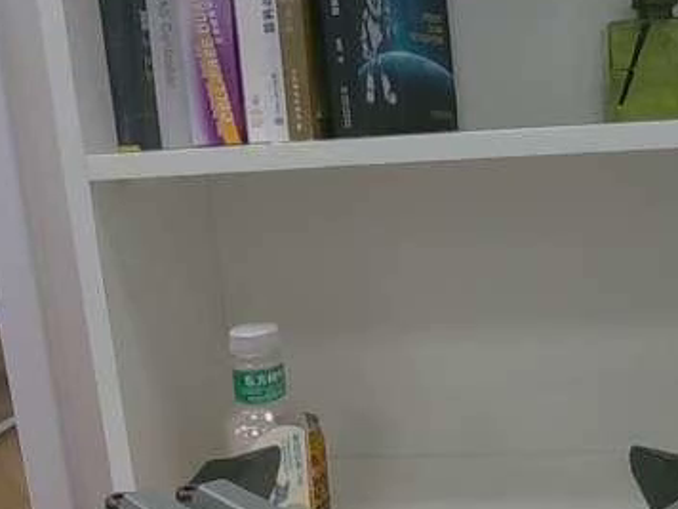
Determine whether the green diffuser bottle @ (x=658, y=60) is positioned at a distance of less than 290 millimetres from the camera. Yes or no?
no
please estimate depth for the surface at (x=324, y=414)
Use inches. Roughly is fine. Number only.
30
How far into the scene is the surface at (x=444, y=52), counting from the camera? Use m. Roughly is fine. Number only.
0.66
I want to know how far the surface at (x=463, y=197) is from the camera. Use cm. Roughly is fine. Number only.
71
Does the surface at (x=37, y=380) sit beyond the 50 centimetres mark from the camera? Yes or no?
yes
